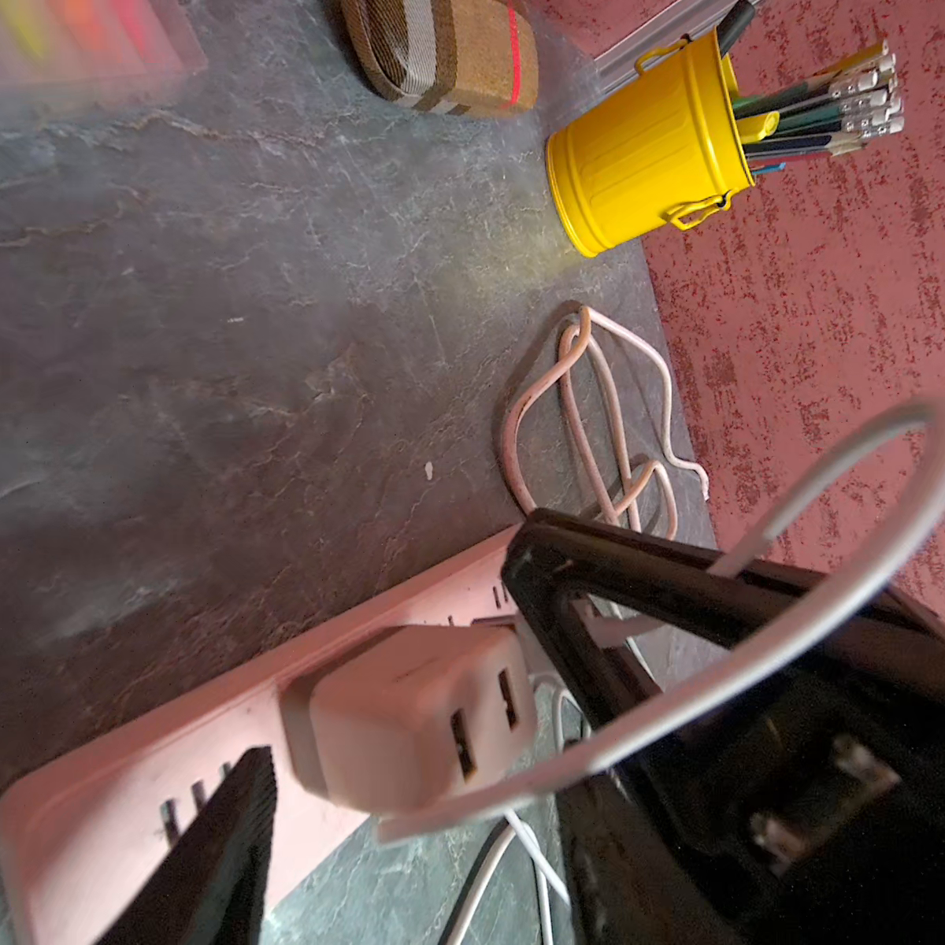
Seen from the wrist camera, the white charger adapter sits off the gripper axis vertically, at 3 mm up.
In the gripper's forward direction, the gap from the tips to the white charger adapter measures 6 mm.
